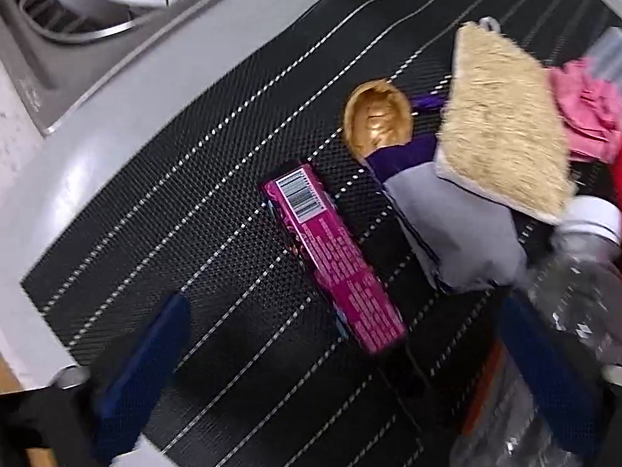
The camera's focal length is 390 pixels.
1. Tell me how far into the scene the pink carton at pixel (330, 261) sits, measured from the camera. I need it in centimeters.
13 centimeters
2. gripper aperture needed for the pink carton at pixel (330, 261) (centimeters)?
2 centimeters
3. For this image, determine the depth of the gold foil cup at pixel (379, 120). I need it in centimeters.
16 centimeters
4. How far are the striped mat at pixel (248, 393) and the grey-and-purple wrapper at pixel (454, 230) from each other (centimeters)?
11 centimeters
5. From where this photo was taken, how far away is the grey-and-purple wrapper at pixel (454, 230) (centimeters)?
15 centimeters
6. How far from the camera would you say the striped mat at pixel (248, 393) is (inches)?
5 inches
